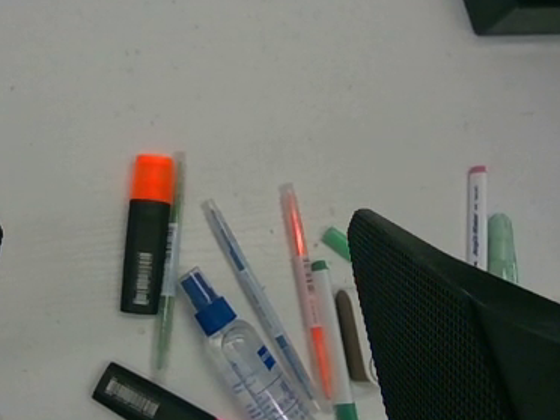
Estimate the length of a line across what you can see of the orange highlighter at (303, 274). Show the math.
True size ≈ 14.4 cm
Endpoints: (284, 184), (329, 399)
Apparent size = √((329 - 284)² + (399 - 184)²) = 220 px
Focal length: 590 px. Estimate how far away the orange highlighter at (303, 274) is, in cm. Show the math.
Distance from the camera = focal length × true size / apparent size = 590 × 14.4 / 220 = 38.6 cm
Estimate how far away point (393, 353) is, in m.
0.12
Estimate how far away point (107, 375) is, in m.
0.34
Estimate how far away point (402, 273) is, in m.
0.11
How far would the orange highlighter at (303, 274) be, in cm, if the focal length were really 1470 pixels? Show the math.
Distance from the camera = focal length × true size / apparent size = 1470 × 14.4 / 220 = 96.2 cm
